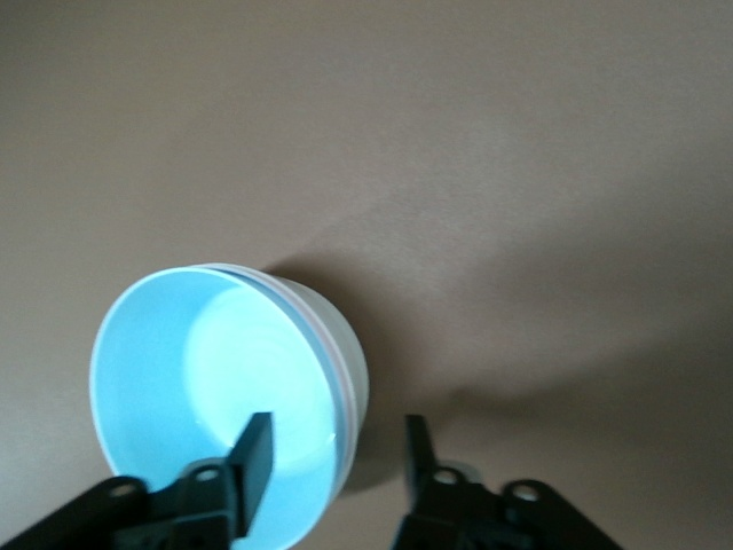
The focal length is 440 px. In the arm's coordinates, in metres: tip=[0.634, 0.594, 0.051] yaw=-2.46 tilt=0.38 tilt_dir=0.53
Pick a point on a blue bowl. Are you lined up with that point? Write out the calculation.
Blue bowl: at (218, 389)
Where the gripper would land: (340, 438)
Offset right in the image: about -0.090 m
Offset up in the image: about -0.003 m
Image right, in the arm's axes = (cos(yaw), sin(yaw)) = (cos(-2.46), sin(-2.46)) = (-0.777, -0.630)
Image up, in the arm's axes = (-sin(yaw), cos(yaw)) = (0.630, -0.777)
Move = offset right * image right + offset up * image up = -0.090 * (-0.777, -0.630) + (-0.003) * (0.630, -0.777) = (0.068, 0.059) m
New position = tip + move = (0.634, 0.594) + (0.068, 0.059) = (0.702, 0.653) m
Length of the move = sqrt(0.068^2 + 0.059^2) = 0.090 m
Lined up (within 0.02 m)? 0.090 >= 0.02, so no
